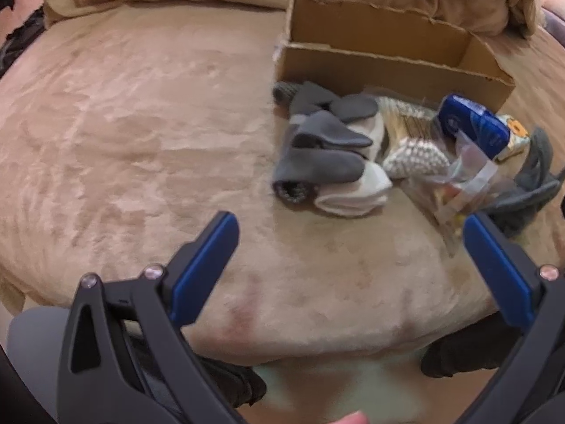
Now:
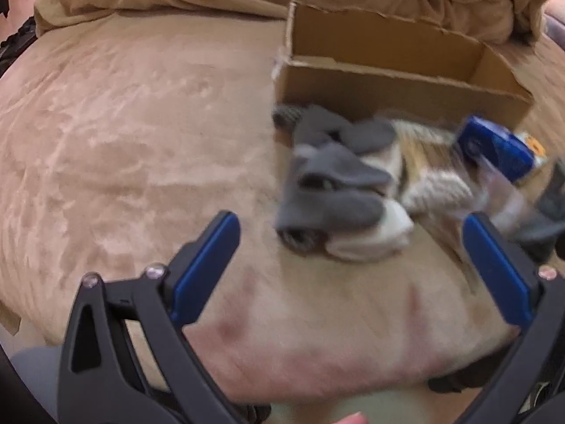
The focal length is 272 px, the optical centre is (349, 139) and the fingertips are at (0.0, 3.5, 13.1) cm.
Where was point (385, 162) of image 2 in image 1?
[368, 130]
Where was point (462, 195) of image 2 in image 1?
[439, 163]
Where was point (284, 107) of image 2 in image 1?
[283, 84]
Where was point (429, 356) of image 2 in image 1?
[409, 312]
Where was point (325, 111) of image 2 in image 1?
[318, 87]
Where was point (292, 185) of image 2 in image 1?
[287, 146]
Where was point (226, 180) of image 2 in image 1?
[231, 146]
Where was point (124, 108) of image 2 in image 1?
[139, 88]
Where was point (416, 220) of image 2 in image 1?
[396, 183]
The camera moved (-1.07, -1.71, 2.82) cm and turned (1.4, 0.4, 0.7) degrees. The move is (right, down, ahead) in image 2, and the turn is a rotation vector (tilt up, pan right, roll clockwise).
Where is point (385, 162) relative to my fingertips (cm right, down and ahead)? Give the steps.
Match in image 1: (368, 130)
Lens distortion: small
Without the rotation = (368, 130) rotated by (-1.4, -0.4, -0.7) degrees = (366, 136)
Parallax in y = 136 - 162 = -26 px
Pixels from centre = 136 - 139 = -3 px
Depth = (focal length * move down - pixels from centre * move ahead) / parallax = (272 * (-1.71) - (-3) * 2.82) / (-26) = (-465.12 - (-8.46)) / (-26) = -456.66 / (-26) = 17.6 cm
Right of the camera = (x - centre x) * depth / focal length = (385 - 349) * 17.6 / 272 = 2.3 cm
Down from the camera = (y - centre y) * depth / focal length = (162 - 139) * 17.6 / 272 = 1.5 cm
From the fingertips = (right, down, depth) - fingertips = (2.3, 1.5, 17.6) - (0.0, 3.5, 13.1) = (2.3, -2.0, 4.5) cm
If I closed now, would that point be between the fingertips? no
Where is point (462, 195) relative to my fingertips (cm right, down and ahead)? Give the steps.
Match in image 1: (439, 163)
Lens distortion: too large to triangulate
Estimated depth ≈ 18.5 cm
Right of the camera ≈ 8.4 cm
Down from the camera ≈ 4.1 cm
From the fingertips = (right, down, depth) - fingertips = (8.4, 4.1, 18.5) - (0.0, 3.5, 13.1) = (8.4, 0.6, 5.4) cm
If I closed now, would that point be between the fingertips? no
